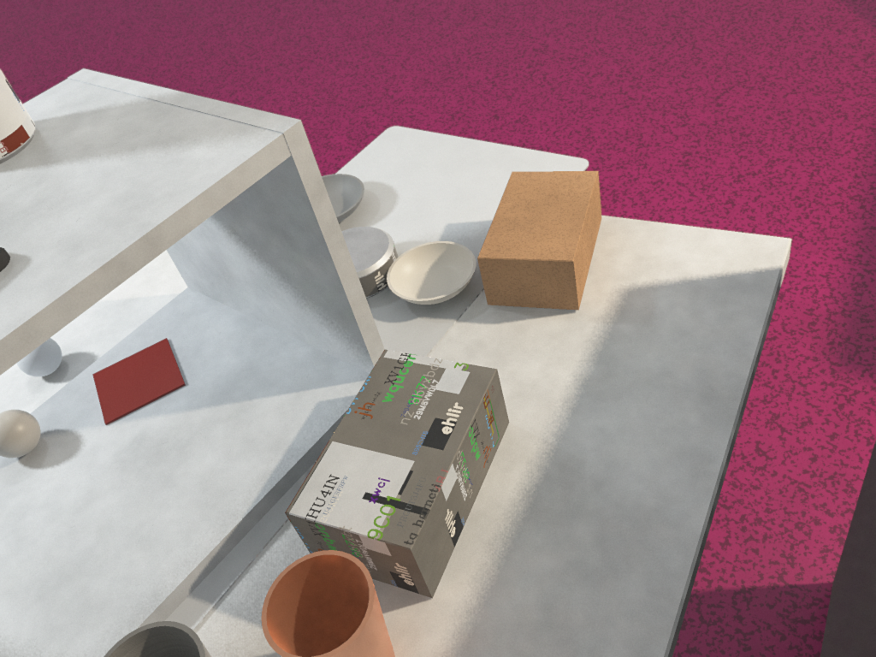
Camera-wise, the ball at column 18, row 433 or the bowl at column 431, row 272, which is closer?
The closer one is the ball.

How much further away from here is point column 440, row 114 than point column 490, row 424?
Depth difference is 169.9 cm.

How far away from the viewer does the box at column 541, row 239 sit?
I'd estimate 68.8 cm.

